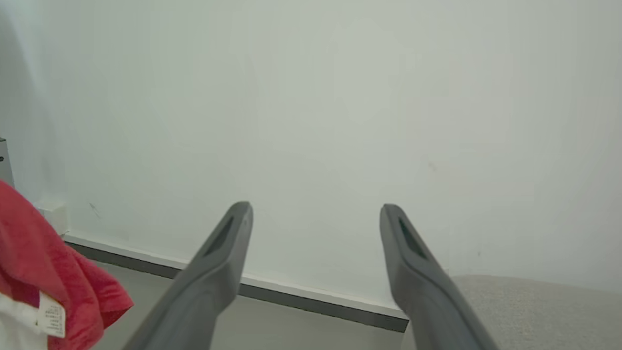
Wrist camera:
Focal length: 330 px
Looking at this photo, would you say the seat located at 561,326 is nearer to the camera than the spot at pixel 304,224? True or false?
True.
Tell which is farther away: the spot at pixel 341,161 or the spot at pixel 150,201. Answer in a sentence.
The spot at pixel 150,201 is further.
Need to know the nearer one: the spot at pixel 535,306 or the spot at pixel 348,55. Answer in a sentence.
The nearer one is the spot at pixel 535,306.
Estimate how far from the lens the spot at pixel 197,14 is. A rough figure will do. Answer in a sentence.
It's roughly 0.73 m from the lens.
What's the camera depth reading for the spot at pixel 234,111? A rough figure will do. Tell me briefly.
Roughly 0.77 m from the viewpoint.
